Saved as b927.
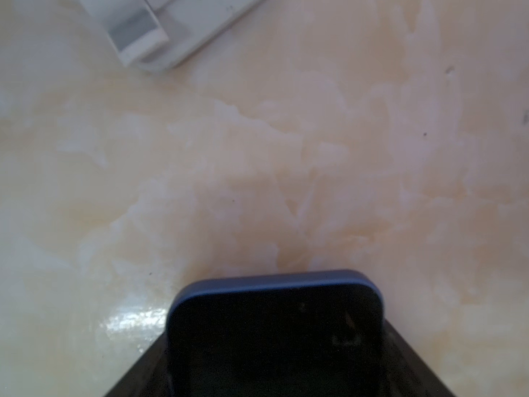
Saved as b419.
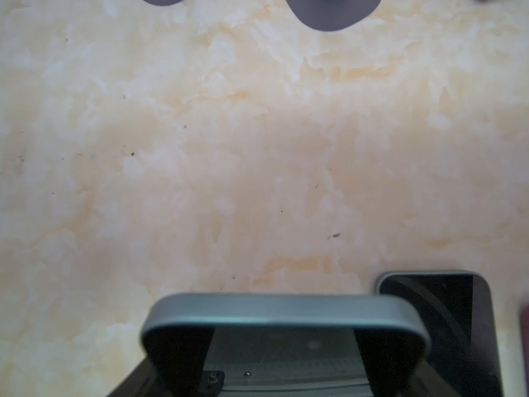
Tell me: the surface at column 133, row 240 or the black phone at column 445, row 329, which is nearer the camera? black phone at column 445, row 329
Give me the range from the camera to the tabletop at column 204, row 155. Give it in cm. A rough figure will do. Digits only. 18
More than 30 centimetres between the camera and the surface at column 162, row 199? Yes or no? No.
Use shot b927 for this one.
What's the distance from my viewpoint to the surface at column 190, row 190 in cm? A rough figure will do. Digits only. 10
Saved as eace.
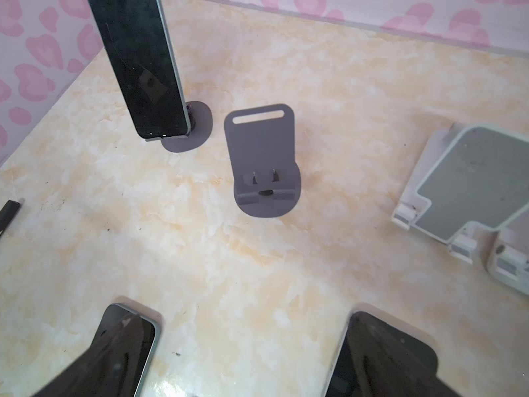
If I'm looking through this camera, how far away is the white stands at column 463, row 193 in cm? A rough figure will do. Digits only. 20
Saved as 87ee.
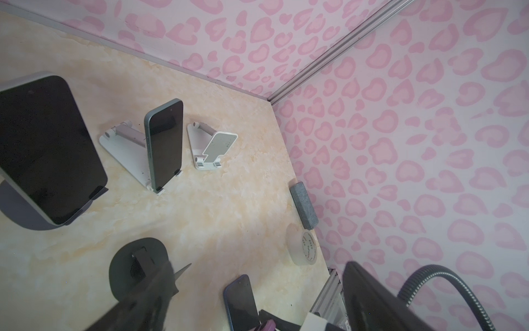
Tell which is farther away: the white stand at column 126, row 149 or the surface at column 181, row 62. surface at column 181, row 62
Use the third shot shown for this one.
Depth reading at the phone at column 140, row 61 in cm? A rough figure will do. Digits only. 22
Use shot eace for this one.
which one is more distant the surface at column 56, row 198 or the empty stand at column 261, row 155 surface at column 56, row 198
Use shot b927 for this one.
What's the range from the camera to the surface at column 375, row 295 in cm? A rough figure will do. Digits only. 8
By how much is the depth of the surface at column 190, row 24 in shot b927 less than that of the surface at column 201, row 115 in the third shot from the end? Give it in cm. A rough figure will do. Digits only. 10
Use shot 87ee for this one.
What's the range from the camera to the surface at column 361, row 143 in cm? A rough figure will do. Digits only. 68
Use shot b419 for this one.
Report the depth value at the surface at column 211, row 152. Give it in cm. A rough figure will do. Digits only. 18
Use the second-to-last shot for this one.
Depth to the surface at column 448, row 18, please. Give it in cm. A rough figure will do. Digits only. 33
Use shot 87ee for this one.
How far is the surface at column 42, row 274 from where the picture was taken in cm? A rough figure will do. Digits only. 21
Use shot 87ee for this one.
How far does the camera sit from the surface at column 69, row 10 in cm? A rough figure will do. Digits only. 32
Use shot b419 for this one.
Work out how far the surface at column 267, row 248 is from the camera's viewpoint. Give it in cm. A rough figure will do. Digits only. 16
